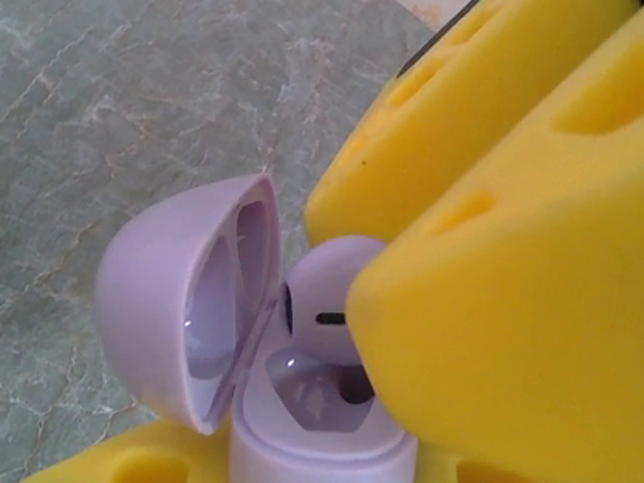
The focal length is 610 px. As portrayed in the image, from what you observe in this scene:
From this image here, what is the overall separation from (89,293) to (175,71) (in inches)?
6.23

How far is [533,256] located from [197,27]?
0.38 metres

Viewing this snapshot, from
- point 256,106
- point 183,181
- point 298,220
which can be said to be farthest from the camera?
point 256,106

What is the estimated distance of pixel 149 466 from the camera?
69 millimetres

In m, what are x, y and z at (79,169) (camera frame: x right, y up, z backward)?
(-0.111, 0.033, -0.276)

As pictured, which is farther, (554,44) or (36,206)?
(36,206)

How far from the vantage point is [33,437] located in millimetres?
206

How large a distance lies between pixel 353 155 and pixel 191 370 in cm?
3.9

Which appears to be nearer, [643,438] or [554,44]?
[643,438]

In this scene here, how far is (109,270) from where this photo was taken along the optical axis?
65 millimetres

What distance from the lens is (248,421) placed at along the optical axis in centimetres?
6.1

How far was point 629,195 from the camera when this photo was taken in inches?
1.44

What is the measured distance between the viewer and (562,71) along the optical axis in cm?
8.3

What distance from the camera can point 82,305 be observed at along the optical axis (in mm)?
240

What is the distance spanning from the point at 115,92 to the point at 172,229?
27.5cm

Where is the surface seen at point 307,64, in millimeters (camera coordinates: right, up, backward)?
(-10, 124, -420)

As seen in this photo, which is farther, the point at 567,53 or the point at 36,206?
the point at 36,206

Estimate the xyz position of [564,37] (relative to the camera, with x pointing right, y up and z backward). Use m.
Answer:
(0.034, 0.028, -0.083)

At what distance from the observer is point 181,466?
6.8 centimetres

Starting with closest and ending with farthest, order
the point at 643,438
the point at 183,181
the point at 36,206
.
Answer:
the point at 643,438
the point at 36,206
the point at 183,181

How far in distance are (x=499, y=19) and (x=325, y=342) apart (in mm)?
49

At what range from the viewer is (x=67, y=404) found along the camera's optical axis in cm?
21.7

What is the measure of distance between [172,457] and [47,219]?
0.699 ft
